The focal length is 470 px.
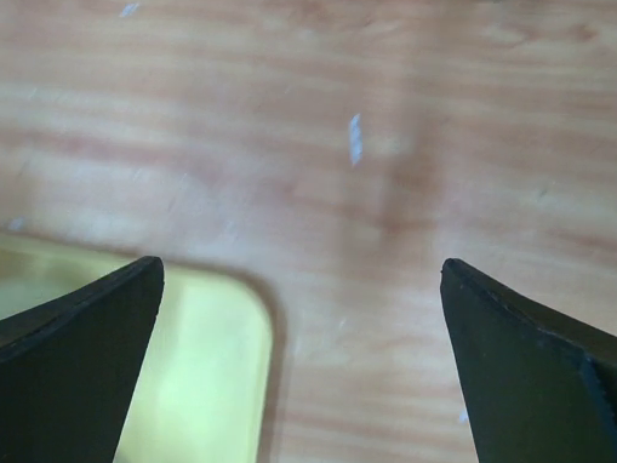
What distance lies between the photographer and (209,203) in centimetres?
28.2

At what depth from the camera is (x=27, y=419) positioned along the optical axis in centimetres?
8.5

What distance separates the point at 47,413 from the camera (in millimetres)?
90

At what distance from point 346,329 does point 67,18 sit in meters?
0.25

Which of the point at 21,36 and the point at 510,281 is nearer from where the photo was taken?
the point at 510,281

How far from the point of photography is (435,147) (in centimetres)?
26.0

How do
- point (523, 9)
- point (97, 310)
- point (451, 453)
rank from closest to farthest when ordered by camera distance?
1. point (97, 310)
2. point (523, 9)
3. point (451, 453)

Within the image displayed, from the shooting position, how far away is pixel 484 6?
0.25 m

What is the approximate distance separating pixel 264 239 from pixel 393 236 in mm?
75

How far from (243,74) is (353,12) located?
2.83 inches

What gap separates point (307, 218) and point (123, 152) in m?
0.12

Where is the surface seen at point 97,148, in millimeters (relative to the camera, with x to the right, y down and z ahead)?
(-129, -51, 289)

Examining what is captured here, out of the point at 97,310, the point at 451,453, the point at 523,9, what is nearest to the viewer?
the point at 97,310

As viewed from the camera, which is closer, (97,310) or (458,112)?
(97,310)

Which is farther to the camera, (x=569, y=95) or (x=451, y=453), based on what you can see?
(x=451, y=453)

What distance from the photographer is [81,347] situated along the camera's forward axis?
10.2 cm

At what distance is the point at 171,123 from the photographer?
0.28 m

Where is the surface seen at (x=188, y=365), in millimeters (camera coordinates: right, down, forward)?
(-72, 81, 291)

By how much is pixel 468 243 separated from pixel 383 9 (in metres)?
0.14

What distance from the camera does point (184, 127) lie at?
28.0 centimetres

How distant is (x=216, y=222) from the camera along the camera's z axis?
11.13 inches

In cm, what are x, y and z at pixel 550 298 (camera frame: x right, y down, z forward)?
(13.5, 3.7, 26.0)

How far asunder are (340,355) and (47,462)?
20.3 centimetres
